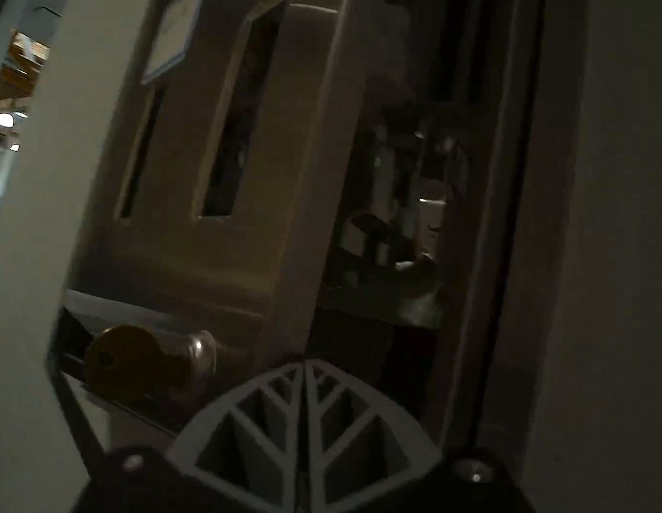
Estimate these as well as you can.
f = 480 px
As seen in the photo, which lies farther from the camera: the surface at column 250, row 355 or the surface at column 619, row 60? -> the surface at column 619, row 60
Measure how much further back the surface at column 32, row 289 is relative to the surface at column 210, row 494. -> 39.2cm
From the camera, how far is the surface at column 311, row 273? -> 15.2cm
If I'm looking through this camera, how far away is the surface at column 17, row 180? -> 53.1cm
Estimate the camera's range to the surface at column 588, row 293. -> 22.9cm
